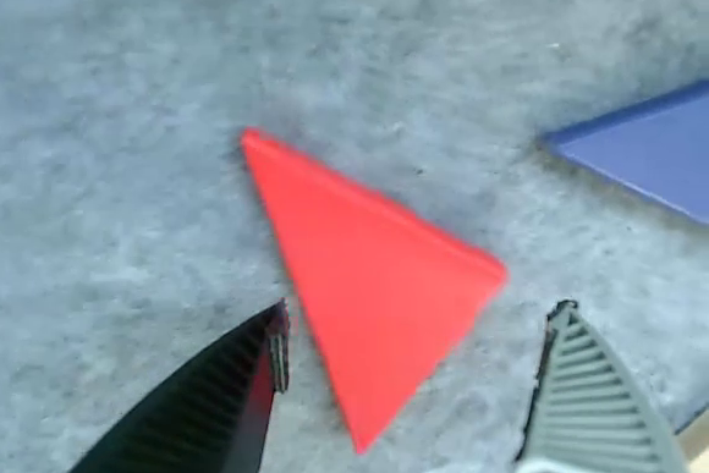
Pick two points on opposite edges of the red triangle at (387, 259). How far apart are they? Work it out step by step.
True size ≈ 3.9 cm
Opposite edges: (299, 293), (450, 235)
Size in pixels = √((450 − 299)² + (293 − 235)²) = 162 px
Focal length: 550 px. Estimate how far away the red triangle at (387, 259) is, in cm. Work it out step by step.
Distance from the camera = focal length × true size / size in pixels = 550 × 3.9 / 162 = 13.2 cm
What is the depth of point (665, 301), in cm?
14.0
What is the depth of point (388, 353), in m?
0.142
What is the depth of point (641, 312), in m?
0.142
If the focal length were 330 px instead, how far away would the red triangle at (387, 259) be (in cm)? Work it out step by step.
Distance from the camera = focal length × true size / size in pixels = 330 × 3.9 / 162 = 7.9 cm
